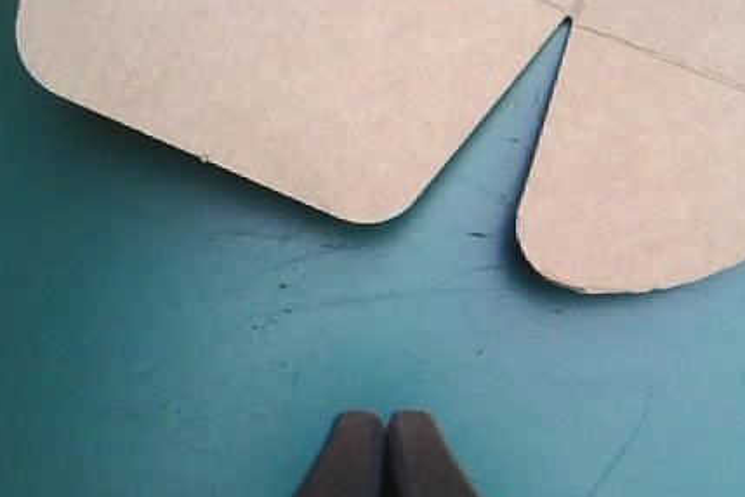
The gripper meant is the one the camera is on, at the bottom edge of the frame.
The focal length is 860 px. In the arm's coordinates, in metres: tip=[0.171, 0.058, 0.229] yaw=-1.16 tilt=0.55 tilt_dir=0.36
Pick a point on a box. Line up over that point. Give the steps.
Box: pixel (339, 28)
Going straight down, the gripper lands at: (357, 439)
Offset right in the image ≈ -0.010 m
Offset up in the image ≈ 0.131 m
Image right, in the arm's axes = (cos(yaw), sin(yaw)) = (cos(-1.16), sin(-1.16)) = (0.399, -0.917)
Image up, in the arm's axes = (-sin(yaw), cos(yaw)) = (0.917, 0.399)
Move = offset right × image right + offset up × image up = -0.010 × (0.399, -0.917) + 0.131 × (0.917, 0.399) = (0.116, 0.061) m
Target = tip + move = (0.171, 0.058) + (0.116, 0.061) = (0.287, 0.119) m
Distance to move = √(0.116² + 0.061²) = 0.131 m
Lined up before the move (within 0.02 m)? 0.131 ≥ 0.02, so no
